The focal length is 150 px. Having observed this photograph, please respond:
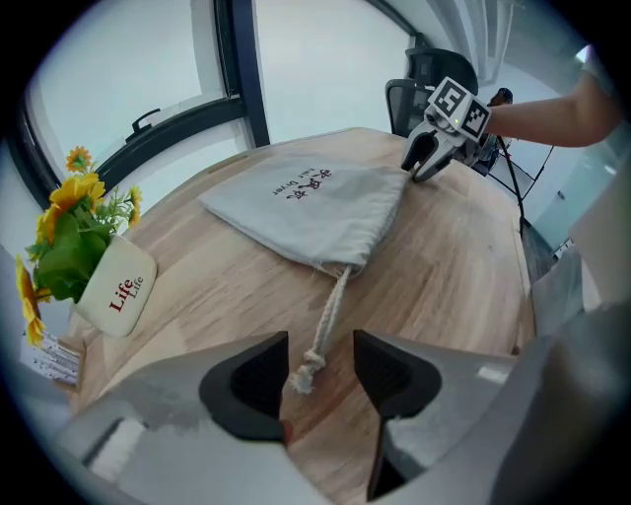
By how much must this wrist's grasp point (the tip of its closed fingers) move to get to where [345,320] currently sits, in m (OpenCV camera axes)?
(0.014, 0.000, 0.005)

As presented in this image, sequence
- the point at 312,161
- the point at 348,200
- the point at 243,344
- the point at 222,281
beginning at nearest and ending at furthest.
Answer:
the point at 243,344, the point at 222,281, the point at 348,200, the point at 312,161

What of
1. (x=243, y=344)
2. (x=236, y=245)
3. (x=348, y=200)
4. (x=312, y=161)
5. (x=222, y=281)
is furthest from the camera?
(x=312, y=161)

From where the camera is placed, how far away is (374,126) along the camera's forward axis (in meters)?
1.04

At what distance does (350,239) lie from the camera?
0.14 m

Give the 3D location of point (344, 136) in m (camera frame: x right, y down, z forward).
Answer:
(0.094, -0.434, 0.454)

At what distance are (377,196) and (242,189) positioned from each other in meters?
0.21

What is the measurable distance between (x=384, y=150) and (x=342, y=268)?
439 millimetres

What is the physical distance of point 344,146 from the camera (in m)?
0.38

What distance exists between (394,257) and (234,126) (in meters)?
0.81

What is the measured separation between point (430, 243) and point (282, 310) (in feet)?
0.61

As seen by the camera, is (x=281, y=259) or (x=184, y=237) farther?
(x=184, y=237)

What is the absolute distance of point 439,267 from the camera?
14.0 cm

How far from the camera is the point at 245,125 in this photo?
0.50 m

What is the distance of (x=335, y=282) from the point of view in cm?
13.5

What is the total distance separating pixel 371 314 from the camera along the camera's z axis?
0.12 m

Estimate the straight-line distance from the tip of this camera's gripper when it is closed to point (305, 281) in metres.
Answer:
0.04

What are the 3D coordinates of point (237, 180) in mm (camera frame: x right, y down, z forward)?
(-153, -142, 241)

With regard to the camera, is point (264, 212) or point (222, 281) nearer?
point (222, 281)

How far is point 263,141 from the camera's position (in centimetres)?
56.2

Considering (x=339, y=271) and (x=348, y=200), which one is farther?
(x=348, y=200)

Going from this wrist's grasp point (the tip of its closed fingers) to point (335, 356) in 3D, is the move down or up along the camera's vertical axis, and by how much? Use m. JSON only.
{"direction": "down", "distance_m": 0.023}

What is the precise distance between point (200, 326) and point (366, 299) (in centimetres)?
15.6

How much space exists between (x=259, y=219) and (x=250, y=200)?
2.06 inches

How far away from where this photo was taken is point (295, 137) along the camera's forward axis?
726 mm

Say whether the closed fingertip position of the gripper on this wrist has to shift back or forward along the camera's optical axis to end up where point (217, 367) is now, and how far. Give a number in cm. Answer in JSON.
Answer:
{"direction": "back", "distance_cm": 7.0}

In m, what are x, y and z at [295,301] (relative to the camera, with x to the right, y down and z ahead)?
(-0.021, 0.040, 0.126)
